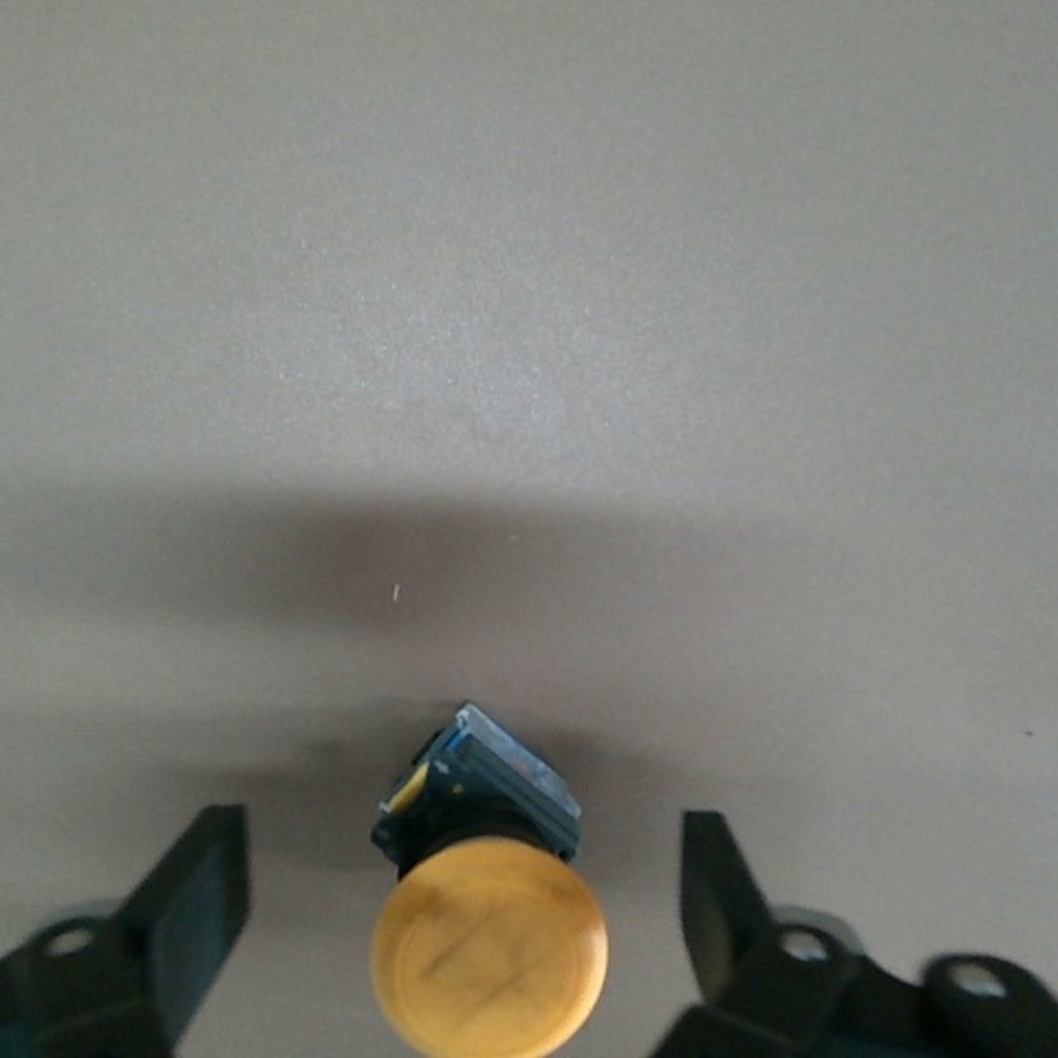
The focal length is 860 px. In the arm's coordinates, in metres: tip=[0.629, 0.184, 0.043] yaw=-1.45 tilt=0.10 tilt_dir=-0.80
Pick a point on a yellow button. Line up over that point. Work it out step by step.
Yellow button: at (490, 935)
Where the gripper would land: (471, 842)
Offset right in the picture: about 0.003 m
Offset up in the picture: about -0.001 m
Picture right, in the arm's axes = (cos(yaw), sin(yaw)) = (cos(-1.45), sin(-1.45)) = (0.121, -0.993)
Picture up, in the arm's axes = (-sin(yaw), cos(yaw)) = (0.993, 0.121)
Move = offset right * picture right + offset up * picture up = 0.003 * (0.121, -0.993) + (-0.001) * (0.993, 0.121) = (-0.001, -0.003) m
New position = tip + move = (0.629, 0.184) + (-0.001, -0.003) = (0.628, 0.181) m
Length of the move = sqrt((-0.001)^2 + (-0.003)^2) = 0.003 m
Lined up already (within 0.02 m)? 0.003 < 0.02, so yes
